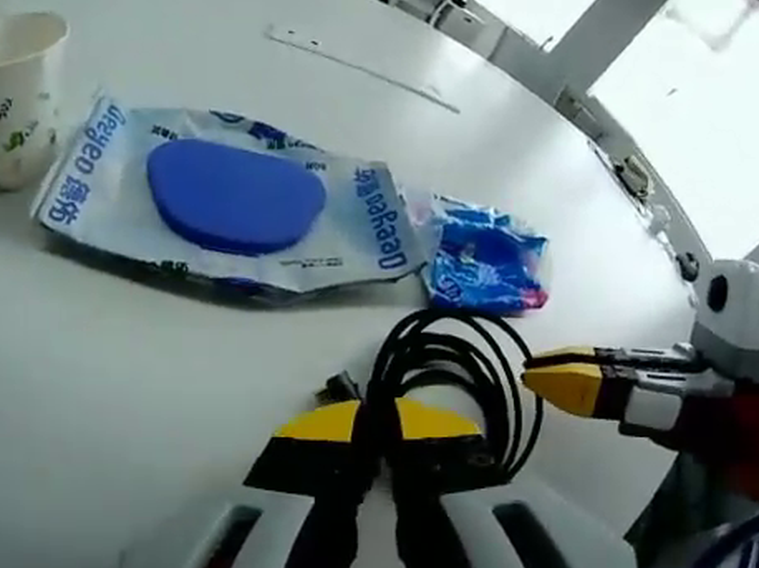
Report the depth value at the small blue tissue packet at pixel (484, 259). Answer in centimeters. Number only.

26.5

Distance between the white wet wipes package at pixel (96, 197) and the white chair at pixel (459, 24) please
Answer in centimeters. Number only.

354.0

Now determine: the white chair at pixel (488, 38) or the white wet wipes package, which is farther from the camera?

white chair

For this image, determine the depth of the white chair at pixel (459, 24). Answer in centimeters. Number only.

280.1

